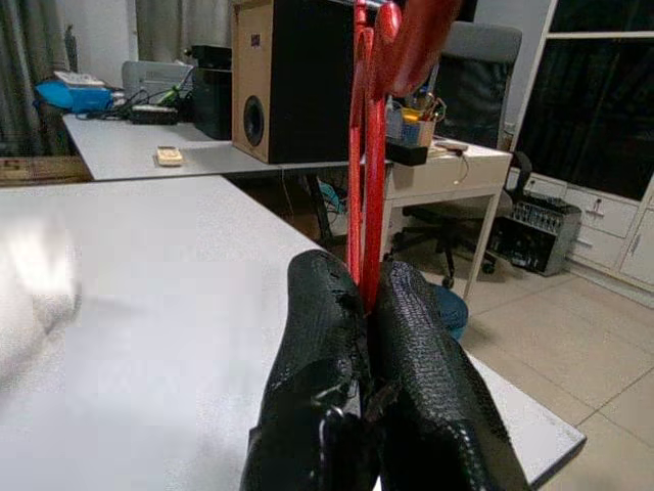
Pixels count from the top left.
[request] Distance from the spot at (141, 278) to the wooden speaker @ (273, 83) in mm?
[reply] About 571 mm apart.
